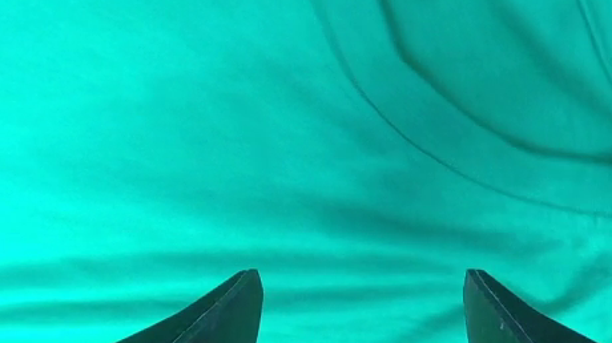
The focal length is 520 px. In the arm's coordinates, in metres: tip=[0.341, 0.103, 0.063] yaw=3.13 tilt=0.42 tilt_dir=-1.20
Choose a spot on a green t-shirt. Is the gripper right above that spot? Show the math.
Green t-shirt: at (218, 91)
Going straight down, the gripper lands at: (387, 205)
Error right in the picture ≈ -0.057 m
Error up in the picture ≈ 0.041 m
Picture right, in the arm's axes = (cos(yaw), sin(yaw)) = (cos(3.13), sin(3.13)) = (-1.000, 0.012)
Picture up, in the arm's axes = (-sin(yaw), cos(yaw)) = (-0.012, -1.000)
Move = error right × picture right + error up × picture up = -0.057 × (-1.000, 0.012) + 0.041 × (-0.012, -1.000) = (0.057, -0.042) m
New position = tip + move = (0.341, 0.103) + (0.057, -0.042) = (0.398, 0.061) m
Distance to move = √(0.057² + (-0.042)²) = 0.071 m
Lined up (within 0.02 m)? 0.071 ≥ 0.02, so no
